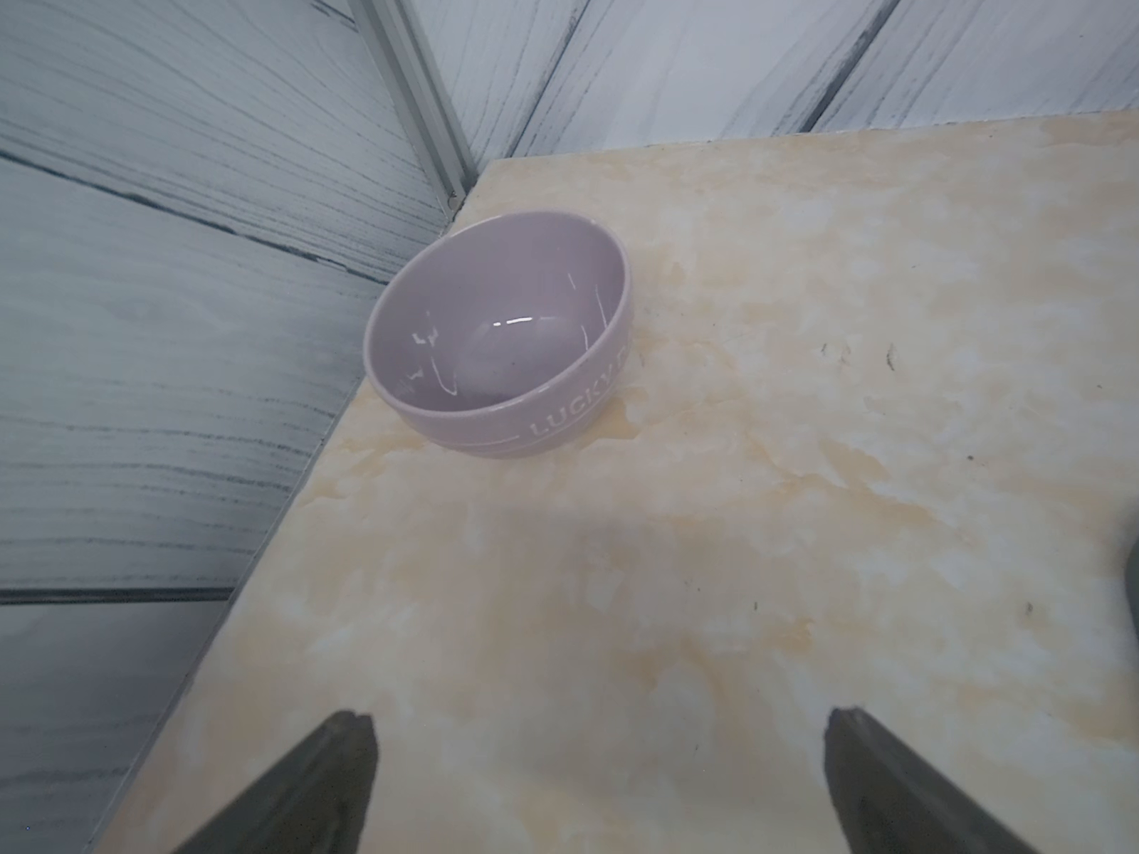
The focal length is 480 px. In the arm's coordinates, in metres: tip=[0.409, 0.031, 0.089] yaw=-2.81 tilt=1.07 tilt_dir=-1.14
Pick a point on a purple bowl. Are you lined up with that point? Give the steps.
Purple bowl: at (502, 318)
Going straight down, the gripper lands at: (616, 735)
Error right in the image ≈ -0.047 m
Error up in the image ≈ 0.175 m
Image right, in the arm's axes = (cos(yaw), sin(yaw)) = (cos(-2.81), sin(-2.81)) = (-0.946, -0.326)
Image up, in the arm's axes = (-sin(yaw), cos(yaw)) = (0.326, -0.946)
Move = error right * image right + error up * image up = -0.047 * (-0.946, -0.326) + 0.175 * (0.326, -0.946) = (0.102, -0.150) m
Target = tip + move = (0.409, 0.031) + (0.102, -0.150) = (0.511, -0.119) m
Distance to move = sqrt(0.102^2 + (-0.150)^2) = 0.181 m
Lined up (within 0.02 m)? 0.181 >= 0.02, so no
